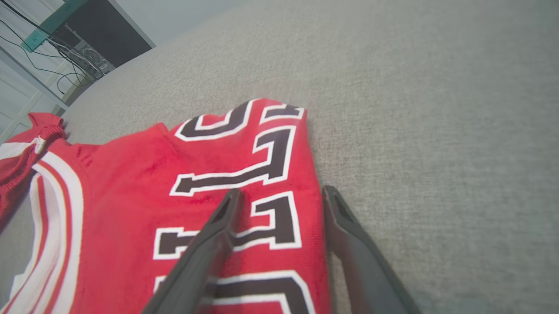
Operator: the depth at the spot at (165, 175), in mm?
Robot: around 123 mm
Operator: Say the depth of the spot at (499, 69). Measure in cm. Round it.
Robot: around 9 cm
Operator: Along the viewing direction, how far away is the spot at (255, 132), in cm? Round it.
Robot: around 11 cm
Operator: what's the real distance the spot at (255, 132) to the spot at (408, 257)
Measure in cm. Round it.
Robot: around 8 cm
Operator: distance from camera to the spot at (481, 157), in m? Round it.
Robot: around 0.08 m
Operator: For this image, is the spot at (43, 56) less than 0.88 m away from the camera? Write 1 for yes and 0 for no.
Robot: 0
